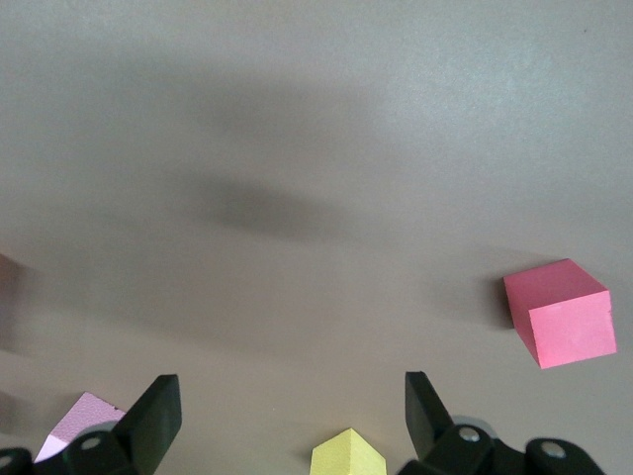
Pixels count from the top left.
**distance pixel (304, 22) and the red cube seen at (560, 314)
Reply in plain English.**
The 3D distance between pixel (304, 22) and the red cube seen at (560, 314) comes to 30.1 centimetres.

**What's the camera's distance to the red cube seen at (560, 314)? Reply in plain English.**
The red cube seen at (560, 314) sits 29.9 centimetres from the camera.

**What's nearer the camera in this picture, pixel (354, 362) or pixel (419, 51)? Reply in plain English.**
Depth-wise, of pixel (354, 362) and pixel (419, 51), the nearer is pixel (419, 51).

**Report the depth value at pixel (403, 191). Reply in plain English.**
The distance from the camera to pixel (403, 191) comes out to 33.0 centimetres.

**Is pixel (574, 349) set back farther from the camera than pixel (106, 446)? Reply YES or NO.**
YES.

